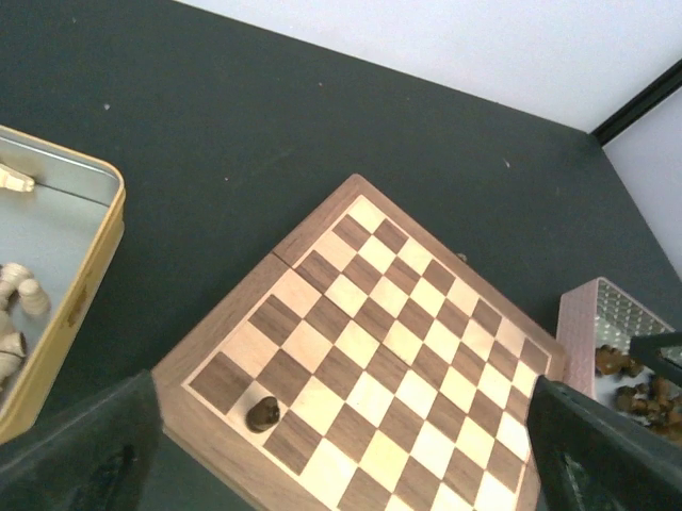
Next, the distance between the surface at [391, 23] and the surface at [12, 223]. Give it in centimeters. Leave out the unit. 51.9
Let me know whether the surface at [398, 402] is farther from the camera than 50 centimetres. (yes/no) No.
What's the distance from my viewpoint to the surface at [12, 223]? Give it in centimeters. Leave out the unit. 28.7
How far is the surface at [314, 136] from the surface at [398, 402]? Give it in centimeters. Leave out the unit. 29.6
